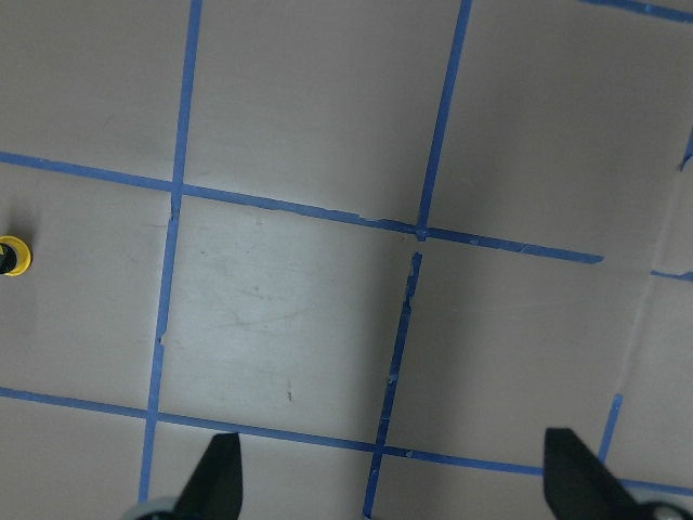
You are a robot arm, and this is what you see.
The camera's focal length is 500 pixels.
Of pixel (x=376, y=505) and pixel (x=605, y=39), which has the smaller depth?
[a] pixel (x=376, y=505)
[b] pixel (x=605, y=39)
[b] pixel (x=605, y=39)
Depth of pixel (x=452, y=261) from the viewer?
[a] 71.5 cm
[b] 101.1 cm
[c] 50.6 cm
[c] 50.6 cm
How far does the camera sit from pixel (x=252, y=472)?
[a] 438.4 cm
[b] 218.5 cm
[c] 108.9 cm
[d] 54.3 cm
[d] 54.3 cm
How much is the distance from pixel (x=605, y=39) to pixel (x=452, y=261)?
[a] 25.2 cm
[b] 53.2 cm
[a] 25.2 cm
